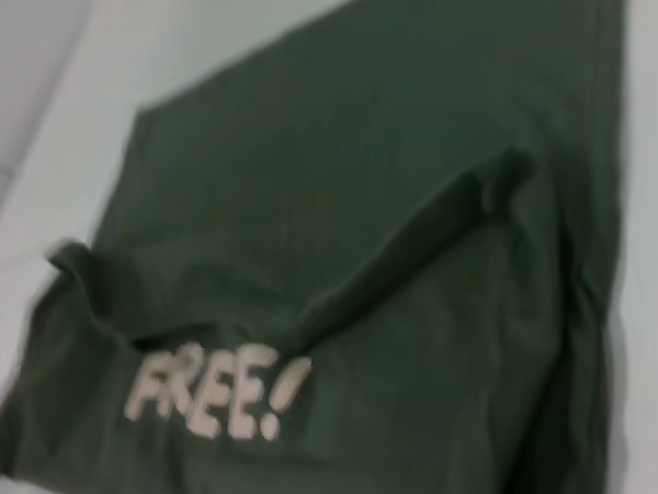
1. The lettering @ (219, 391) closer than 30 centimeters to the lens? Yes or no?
No
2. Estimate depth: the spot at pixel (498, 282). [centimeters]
31.0 centimeters
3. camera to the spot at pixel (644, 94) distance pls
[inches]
12.2 inches
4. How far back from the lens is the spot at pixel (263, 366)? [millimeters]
396 millimeters
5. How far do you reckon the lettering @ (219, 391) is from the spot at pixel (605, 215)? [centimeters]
24.7 centimeters
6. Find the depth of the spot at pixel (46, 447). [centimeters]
52.7 centimeters
